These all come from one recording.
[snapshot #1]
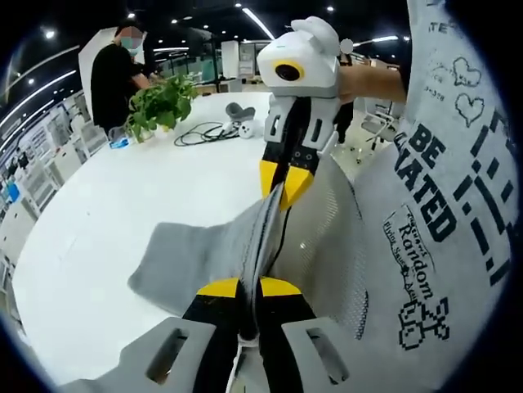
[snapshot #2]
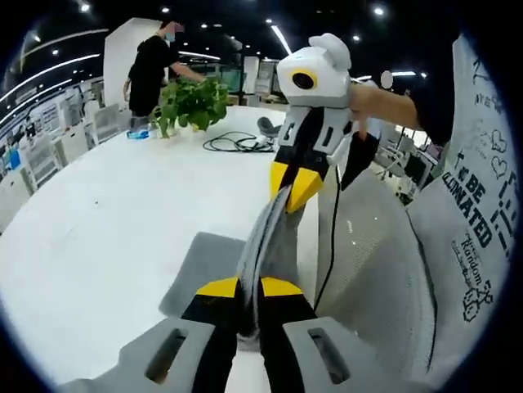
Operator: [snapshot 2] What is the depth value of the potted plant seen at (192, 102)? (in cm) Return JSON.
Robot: {"result_cm": 59.1}
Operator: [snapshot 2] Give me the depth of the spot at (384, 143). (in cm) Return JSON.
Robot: {"result_cm": 180.9}
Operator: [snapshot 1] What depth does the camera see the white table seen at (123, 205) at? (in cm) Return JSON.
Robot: {"result_cm": 42.1}
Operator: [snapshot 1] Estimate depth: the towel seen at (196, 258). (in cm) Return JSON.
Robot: {"result_cm": 31.5}
